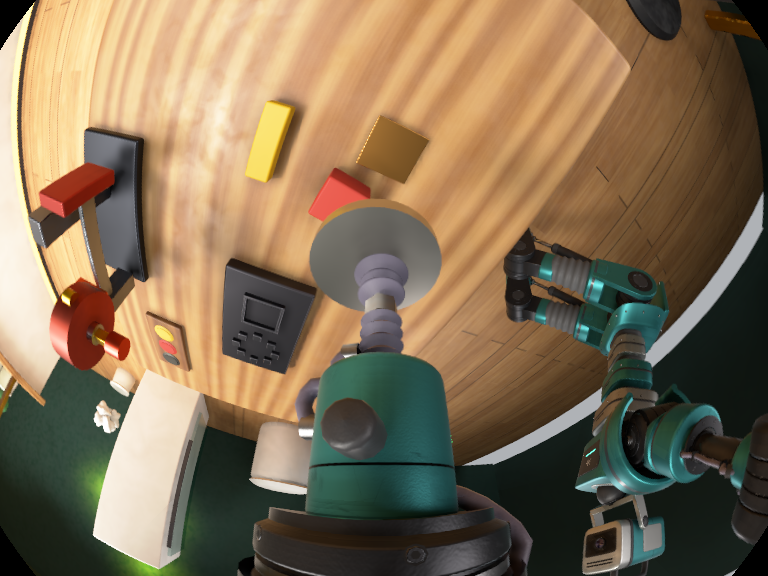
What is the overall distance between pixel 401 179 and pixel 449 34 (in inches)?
6.95

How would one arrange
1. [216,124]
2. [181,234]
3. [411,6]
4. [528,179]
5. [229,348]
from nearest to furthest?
1. [411,6]
2. [216,124]
3. [528,179]
4. [181,234]
5. [229,348]

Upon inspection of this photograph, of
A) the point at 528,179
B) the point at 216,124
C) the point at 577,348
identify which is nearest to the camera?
the point at 216,124

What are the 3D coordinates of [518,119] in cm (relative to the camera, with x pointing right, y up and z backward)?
(15.3, 19.1, -24.2)

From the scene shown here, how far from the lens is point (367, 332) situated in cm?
9.6

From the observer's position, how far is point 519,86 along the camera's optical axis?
0.216 meters

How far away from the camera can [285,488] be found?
6.763ft

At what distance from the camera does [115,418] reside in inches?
68.44

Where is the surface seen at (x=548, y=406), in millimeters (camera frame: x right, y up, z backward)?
(1954, -1408, -2613)

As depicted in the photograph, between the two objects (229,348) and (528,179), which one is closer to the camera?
(528,179)

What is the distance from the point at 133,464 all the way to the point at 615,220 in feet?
12.718

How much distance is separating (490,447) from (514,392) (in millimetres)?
2001

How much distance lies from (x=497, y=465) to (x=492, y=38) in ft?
20.423

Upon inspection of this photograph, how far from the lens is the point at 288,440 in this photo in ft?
7.885

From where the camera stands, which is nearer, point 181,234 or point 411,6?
point 411,6

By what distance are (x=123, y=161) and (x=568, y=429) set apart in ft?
17.757

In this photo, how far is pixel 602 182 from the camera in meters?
0.964

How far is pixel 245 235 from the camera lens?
332 mm

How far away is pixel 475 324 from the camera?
1.568m

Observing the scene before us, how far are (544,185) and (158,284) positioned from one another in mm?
639

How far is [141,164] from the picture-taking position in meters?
0.238

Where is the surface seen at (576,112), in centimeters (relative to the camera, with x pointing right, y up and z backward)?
(23.6, 21.5, -22.5)
